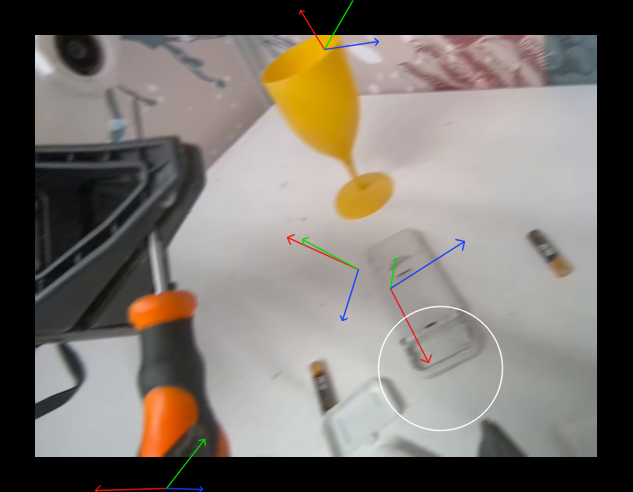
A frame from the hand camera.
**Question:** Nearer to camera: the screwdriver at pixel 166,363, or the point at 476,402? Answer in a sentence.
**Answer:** The screwdriver at pixel 166,363 is in front.

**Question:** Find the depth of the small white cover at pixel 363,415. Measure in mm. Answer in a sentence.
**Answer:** I'd estimate 278 mm.

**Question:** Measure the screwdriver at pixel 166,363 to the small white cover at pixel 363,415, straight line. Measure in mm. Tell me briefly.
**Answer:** About 201 mm, straight-line.

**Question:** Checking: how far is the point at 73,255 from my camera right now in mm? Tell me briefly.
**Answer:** Depth: 129 mm.

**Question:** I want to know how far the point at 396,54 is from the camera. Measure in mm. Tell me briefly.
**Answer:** Approximately 565 mm.

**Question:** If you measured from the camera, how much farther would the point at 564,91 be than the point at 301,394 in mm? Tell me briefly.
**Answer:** Around 76 mm deeper.

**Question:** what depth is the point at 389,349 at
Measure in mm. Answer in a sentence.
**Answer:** The point at 389,349 sits about 301 mm away.

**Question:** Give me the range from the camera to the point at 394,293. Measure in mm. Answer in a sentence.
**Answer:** I'd say 313 mm.

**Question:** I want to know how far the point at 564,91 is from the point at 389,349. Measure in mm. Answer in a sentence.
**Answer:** That's roughly 340 mm.

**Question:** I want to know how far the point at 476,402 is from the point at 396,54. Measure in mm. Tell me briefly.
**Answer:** Approximately 499 mm.

